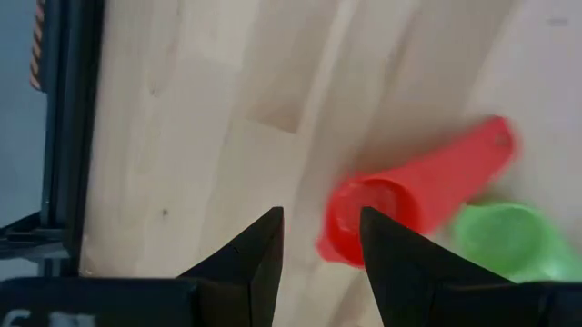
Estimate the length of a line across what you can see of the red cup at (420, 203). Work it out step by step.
Physical size ≈ 4.1 cm
Edges: (402, 166), (434, 229)
Size in pixels = √((434 − 402)² + (229 − 166)²) = 71 px
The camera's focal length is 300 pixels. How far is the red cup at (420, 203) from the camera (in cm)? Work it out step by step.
Depth = focal length × physical size / size in pixels = 300 × 4.1 / 71 = 17.3 cm
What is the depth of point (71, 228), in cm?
22.8
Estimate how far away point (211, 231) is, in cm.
22.5
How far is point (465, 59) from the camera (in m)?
0.172
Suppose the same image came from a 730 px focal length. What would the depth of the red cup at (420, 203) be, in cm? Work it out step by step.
Depth = focal length × physical size / size in pixels = 730 × 4.1 / 71 = 42.2 cm
